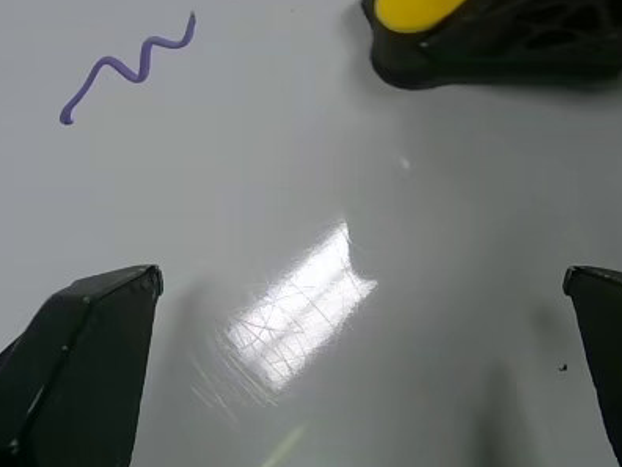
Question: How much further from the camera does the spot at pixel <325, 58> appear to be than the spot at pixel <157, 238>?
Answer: 1.1 in

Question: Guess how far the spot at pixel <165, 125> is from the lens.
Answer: 6.1 in

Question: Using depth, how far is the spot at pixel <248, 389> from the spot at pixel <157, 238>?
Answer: 1.6 in

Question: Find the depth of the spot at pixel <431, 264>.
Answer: 5.5 in

